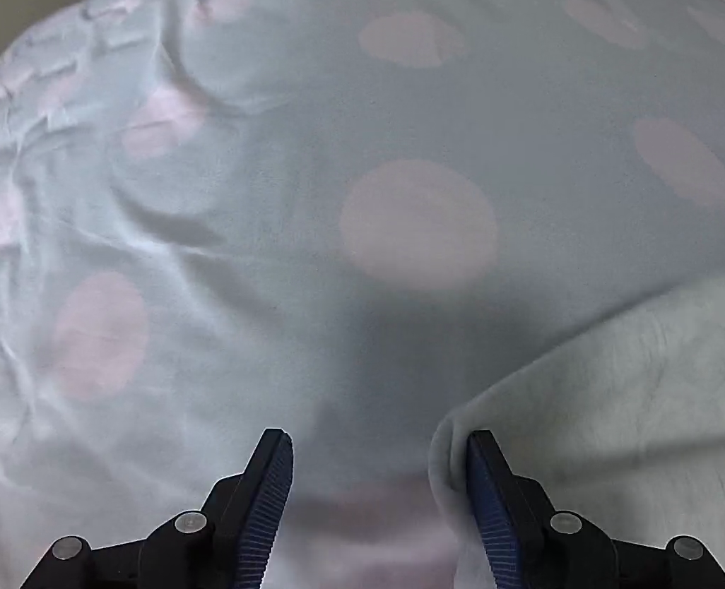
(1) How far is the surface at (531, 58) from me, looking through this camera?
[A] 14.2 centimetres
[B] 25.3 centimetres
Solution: B
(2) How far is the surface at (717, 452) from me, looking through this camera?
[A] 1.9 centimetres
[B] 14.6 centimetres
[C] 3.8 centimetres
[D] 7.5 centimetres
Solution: B
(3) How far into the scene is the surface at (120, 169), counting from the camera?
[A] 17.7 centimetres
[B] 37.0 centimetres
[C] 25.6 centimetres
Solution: C
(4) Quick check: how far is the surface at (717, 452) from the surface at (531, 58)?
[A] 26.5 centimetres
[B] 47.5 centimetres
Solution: A
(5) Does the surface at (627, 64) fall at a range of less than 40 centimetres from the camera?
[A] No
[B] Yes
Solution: B
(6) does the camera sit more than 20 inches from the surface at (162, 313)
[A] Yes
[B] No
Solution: B
